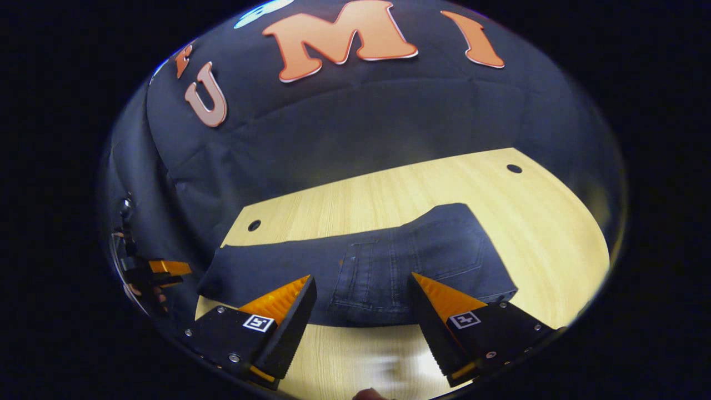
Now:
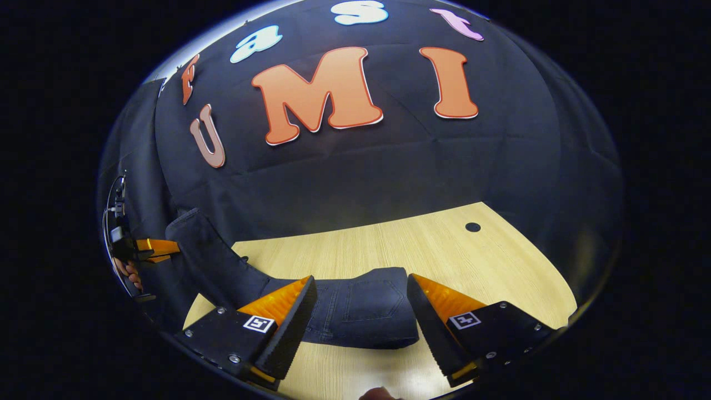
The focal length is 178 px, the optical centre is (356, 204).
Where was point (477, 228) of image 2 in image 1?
[519, 169]
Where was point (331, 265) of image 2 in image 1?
[369, 212]
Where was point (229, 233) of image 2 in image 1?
[235, 199]
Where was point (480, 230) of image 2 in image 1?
[522, 172]
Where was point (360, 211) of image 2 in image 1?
[394, 153]
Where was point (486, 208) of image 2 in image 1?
[519, 153]
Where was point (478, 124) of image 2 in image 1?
[506, 74]
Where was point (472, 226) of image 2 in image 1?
[514, 168]
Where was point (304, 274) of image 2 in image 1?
[337, 229]
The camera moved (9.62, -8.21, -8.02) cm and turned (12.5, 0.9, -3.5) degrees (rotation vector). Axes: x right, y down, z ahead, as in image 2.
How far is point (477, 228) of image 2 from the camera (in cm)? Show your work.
Match in image 1: (519, 169)
Lens distortion: too large to triangulate
Depth by eye ≈ 46.3 cm
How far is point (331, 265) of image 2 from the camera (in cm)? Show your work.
Match in image 1: (369, 212)
Lens distortion: too large to triangulate
Depth by eye ≈ 48.4 cm
